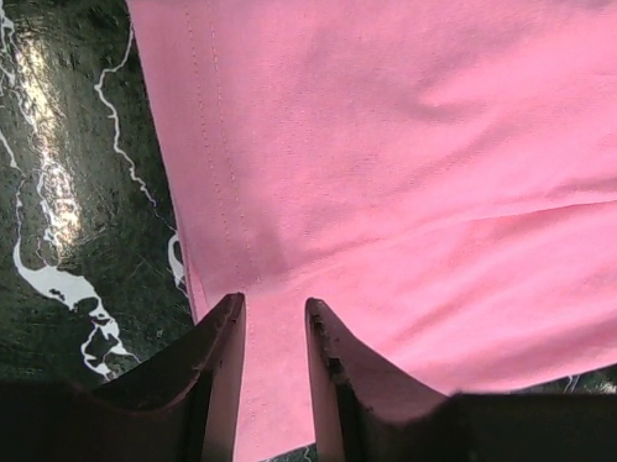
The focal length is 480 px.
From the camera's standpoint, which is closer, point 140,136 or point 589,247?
point 140,136

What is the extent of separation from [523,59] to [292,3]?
0.308ft

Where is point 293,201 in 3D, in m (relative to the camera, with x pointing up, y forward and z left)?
(0.011, 0.188, 0.006)

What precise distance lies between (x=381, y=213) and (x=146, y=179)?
0.091 meters

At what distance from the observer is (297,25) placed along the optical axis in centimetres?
16.1

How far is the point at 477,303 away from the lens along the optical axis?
0.783ft

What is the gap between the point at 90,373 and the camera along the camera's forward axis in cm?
19.7

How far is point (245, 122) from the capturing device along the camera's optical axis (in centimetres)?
17.0

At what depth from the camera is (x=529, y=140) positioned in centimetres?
20.7

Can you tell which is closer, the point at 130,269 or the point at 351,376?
the point at 351,376

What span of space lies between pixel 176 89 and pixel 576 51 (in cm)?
15.5

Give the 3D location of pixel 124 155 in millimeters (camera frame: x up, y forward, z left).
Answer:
(26, 164, 64)

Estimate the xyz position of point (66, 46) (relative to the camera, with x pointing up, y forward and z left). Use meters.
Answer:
(0.057, 0.146, 0.075)

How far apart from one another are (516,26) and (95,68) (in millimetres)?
149

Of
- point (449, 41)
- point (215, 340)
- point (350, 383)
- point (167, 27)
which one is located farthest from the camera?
point (449, 41)

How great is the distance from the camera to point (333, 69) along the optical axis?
17.2 centimetres

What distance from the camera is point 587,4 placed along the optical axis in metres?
0.188

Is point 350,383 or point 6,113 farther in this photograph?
point 6,113

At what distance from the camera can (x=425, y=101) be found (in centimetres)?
18.4

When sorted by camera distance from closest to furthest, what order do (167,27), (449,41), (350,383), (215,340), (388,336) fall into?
(350,383), (215,340), (167,27), (449,41), (388,336)

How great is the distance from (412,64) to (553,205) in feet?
0.326

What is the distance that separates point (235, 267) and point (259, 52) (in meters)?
0.079

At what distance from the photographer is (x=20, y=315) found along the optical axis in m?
0.177
